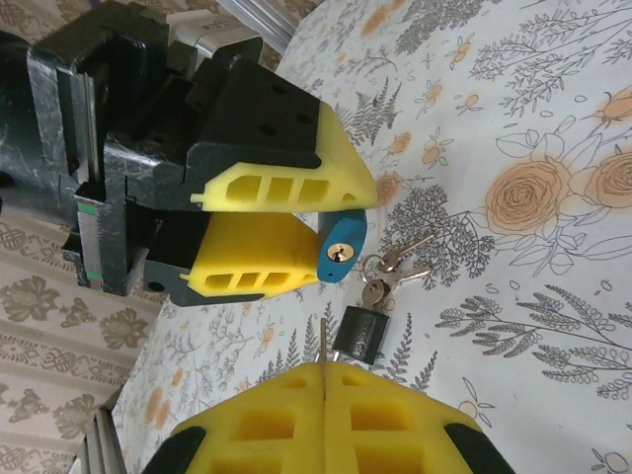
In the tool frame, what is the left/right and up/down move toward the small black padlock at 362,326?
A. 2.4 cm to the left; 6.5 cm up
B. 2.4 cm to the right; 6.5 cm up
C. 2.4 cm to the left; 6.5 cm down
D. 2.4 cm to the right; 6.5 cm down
D. 2.4 cm to the right; 6.5 cm down
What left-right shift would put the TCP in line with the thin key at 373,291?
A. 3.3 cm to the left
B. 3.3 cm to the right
B. 3.3 cm to the right
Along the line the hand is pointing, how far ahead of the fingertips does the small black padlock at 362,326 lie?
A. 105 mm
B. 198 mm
A. 105 mm
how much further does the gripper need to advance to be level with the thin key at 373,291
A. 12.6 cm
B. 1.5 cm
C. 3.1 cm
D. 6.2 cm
A. 12.6 cm
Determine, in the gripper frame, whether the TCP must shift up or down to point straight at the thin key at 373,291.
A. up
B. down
B. down
